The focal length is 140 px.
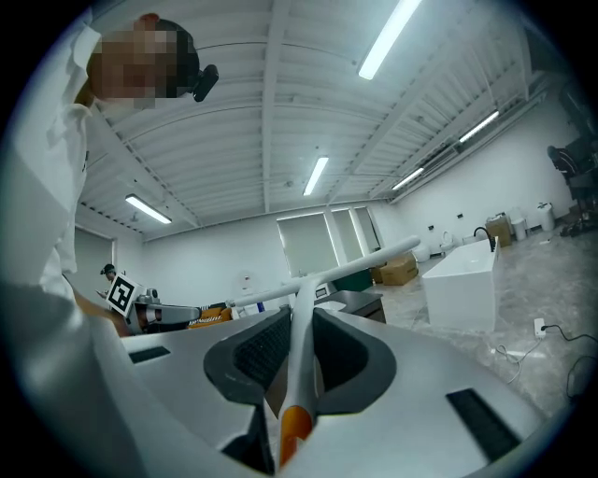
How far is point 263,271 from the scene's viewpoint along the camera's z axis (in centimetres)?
370.4

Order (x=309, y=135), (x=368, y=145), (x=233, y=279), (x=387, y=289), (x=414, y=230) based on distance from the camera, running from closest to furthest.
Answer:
(x=309, y=135) → (x=368, y=145) → (x=387, y=289) → (x=233, y=279) → (x=414, y=230)

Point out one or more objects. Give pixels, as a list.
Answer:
- tub (463, 279)
- squeegee (301, 351)

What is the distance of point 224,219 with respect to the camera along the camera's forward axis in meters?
3.54

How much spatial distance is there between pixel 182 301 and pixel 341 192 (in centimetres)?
565.0

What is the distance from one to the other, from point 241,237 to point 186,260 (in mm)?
1691

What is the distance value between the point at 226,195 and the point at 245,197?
1.486ft

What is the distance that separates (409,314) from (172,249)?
5436mm

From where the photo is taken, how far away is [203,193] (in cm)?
250.6

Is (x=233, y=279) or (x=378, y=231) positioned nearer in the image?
(x=233, y=279)

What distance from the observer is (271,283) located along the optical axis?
3.67 m

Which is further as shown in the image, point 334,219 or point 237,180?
point 334,219

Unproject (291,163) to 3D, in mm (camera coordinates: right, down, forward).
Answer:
(-175, -1488, 2534)

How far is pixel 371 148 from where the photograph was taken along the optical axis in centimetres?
228.1

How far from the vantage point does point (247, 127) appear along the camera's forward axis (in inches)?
59.82

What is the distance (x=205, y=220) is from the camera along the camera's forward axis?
3.40 m

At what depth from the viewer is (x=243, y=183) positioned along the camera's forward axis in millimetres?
2658

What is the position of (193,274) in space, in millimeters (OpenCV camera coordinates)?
(-2866, 899, 3196)
